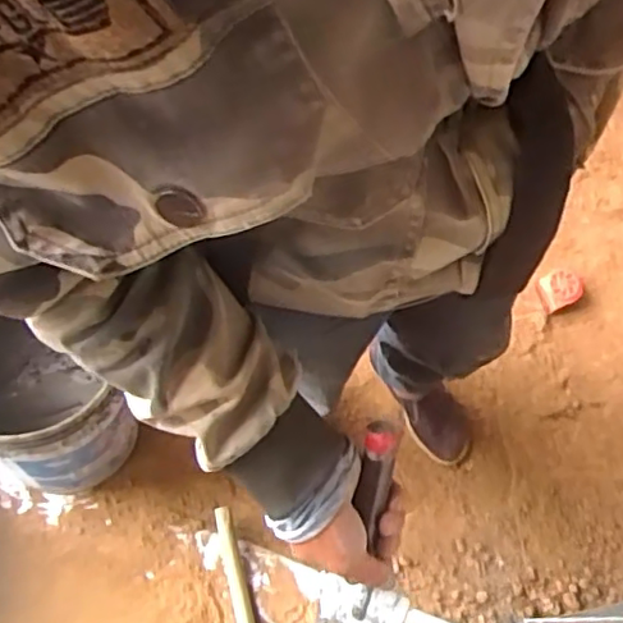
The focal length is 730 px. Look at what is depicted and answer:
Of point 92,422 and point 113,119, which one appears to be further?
point 92,422

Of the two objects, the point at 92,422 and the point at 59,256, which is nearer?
the point at 59,256

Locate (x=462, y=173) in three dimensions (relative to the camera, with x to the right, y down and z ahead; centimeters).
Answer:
(7.8, -6.9, 39.3)

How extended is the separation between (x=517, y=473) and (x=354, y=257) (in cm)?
105.0

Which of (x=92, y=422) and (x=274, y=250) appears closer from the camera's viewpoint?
(x=274, y=250)

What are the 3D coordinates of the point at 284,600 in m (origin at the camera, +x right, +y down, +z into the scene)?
(-0.047, 0.502, 1.214)

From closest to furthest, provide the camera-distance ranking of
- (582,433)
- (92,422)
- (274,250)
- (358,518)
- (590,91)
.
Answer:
(590,91), (274,250), (358,518), (92,422), (582,433)

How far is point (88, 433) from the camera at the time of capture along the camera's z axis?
42.27 inches

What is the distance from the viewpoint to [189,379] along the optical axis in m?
0.442

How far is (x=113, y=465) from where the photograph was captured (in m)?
1.289

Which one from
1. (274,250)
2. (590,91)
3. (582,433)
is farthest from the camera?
(582,433)

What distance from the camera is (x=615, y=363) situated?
1.426 metres

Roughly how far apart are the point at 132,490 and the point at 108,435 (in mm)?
199

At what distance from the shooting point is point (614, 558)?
4.192 feet

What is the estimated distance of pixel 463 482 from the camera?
1344 millimetres

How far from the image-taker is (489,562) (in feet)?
4.226

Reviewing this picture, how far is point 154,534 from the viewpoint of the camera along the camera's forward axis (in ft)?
4.199

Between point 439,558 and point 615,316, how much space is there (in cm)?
60.5

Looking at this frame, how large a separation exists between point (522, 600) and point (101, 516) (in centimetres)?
77.9

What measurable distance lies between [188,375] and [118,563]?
3.122 ft

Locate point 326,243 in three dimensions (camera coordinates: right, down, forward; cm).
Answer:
(0.9, -3.7, 43.1)

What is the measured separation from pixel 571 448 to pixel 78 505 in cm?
92.6

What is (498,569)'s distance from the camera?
1284mm
